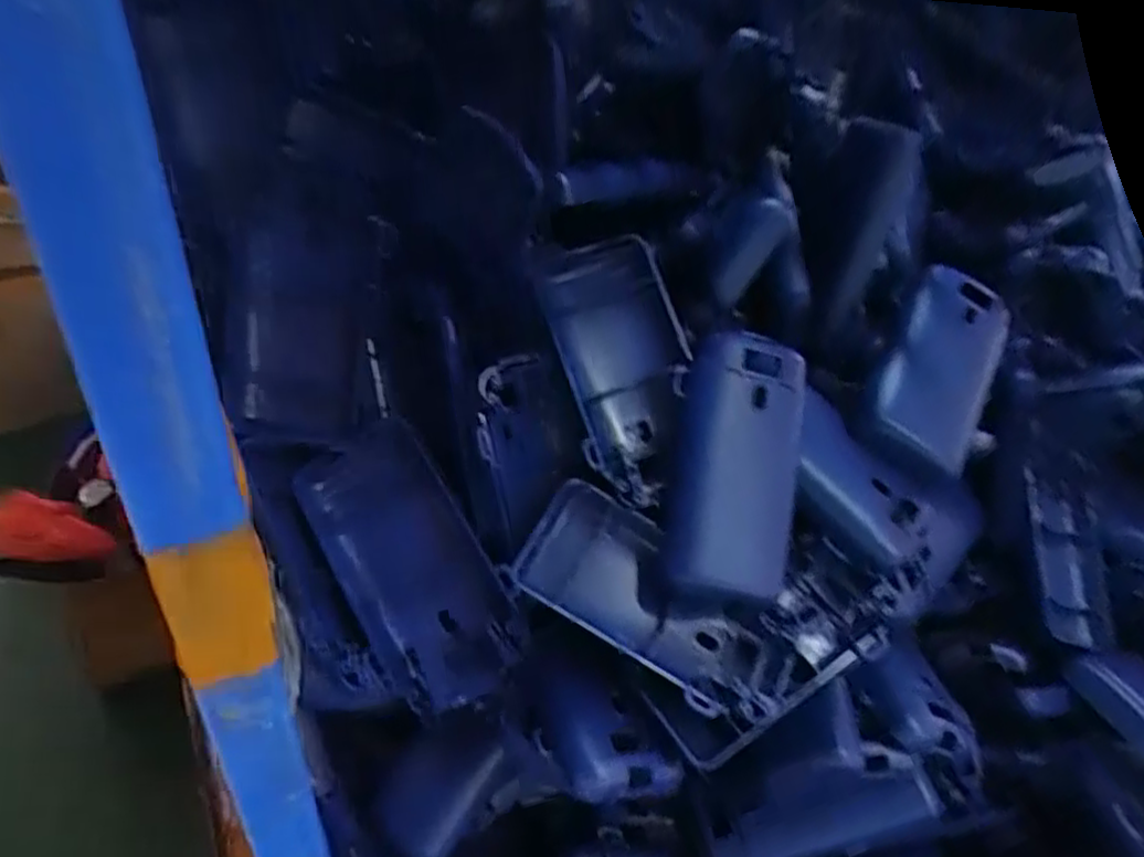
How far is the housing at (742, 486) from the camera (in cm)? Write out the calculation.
Edges: (749, 332), (716, 605)
Physical span ≈ 9.6 cm
Apparent span = √((749 - 716)² + (605 - 332)²) = 275 px
Focal length ≈ 790 px
Distance from the camera = focal length × physical span / apparent span = 790 × 9.6 / 275 = 27.6 cm
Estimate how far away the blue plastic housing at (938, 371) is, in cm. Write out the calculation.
Edges: (977, 280), (907, 453)
Physical span ≈ 7.4 cm
Apparent span = √((977 - 907)² + (453 - 280)²) = 187 px
Distance from the camera = focal length × physical span / apparent span = 790 × 7.4 / 187 = 31.3 cm
